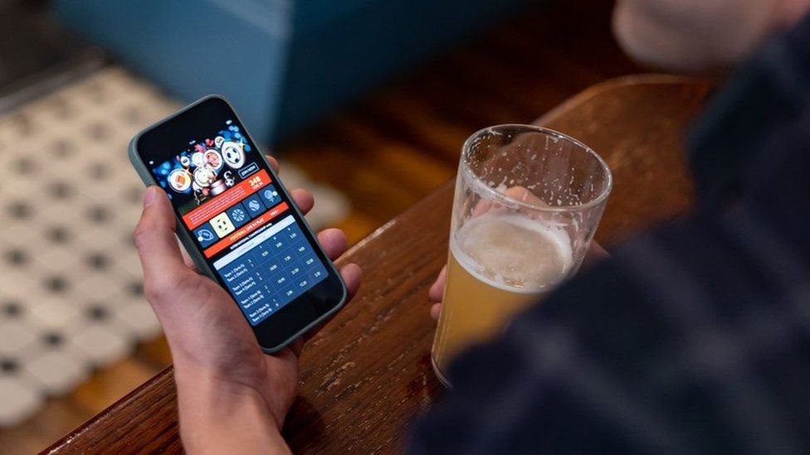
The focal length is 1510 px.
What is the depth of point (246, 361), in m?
0.832
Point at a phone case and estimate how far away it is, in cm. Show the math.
Position in the image: (190, 241)
Opposite edges: (148, 127), (319, 321)
Size in the image = √((319 − 148)² + (321 − 127)²) = 259 px
Actual size ≈ 14.8 cm
Distance from the camera = focal length × actual size / size in the image = 1510 × 14.8 / 259 = 86.3 cm
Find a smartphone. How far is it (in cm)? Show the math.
Position in the image: (239, 220)
Opposite edges: (169, 118), (311, 326)
Size in the image = √((311 − 169)² + (326 − 118)²) = 252 px
Actual size ≈ 14.7 cm
Distance from the camera = focal length × actual size / size in the image = 1510 × 14.7 / 252 = 88.1 cm
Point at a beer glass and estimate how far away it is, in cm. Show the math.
Position in the image: (515, 229)
Opposite edges: (441, 378), (563, 134)
Size in the image = √((563 − 441)² + (378 − 134)²) = 273 px
Actual size ≈ 15.2 cm
Distance from the camera = focal length × actual size / size in the image = 1510 × 15.2 / 273 = 84.1 cm
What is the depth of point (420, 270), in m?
0.938
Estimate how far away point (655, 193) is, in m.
1.014
